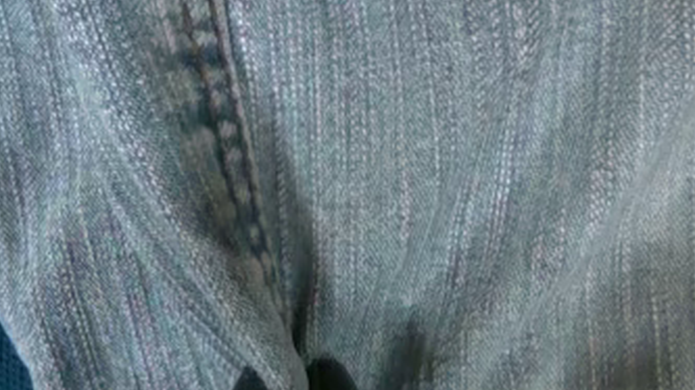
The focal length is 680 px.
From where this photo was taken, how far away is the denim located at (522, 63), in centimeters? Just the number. 9.7
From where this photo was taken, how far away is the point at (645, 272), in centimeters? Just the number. 10.2
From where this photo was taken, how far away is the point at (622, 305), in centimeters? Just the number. 10.3
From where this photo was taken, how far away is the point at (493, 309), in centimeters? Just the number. 10.3
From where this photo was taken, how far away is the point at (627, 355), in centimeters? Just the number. 10.4
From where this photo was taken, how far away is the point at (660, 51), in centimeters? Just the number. 9.7
